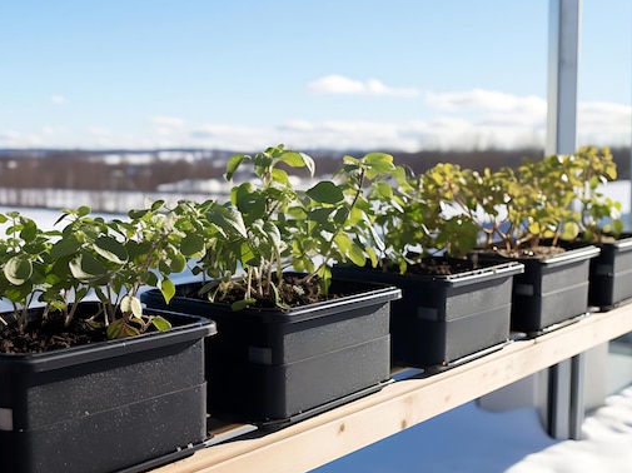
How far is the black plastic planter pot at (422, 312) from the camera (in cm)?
156.2
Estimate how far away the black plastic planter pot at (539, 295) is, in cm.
189.0
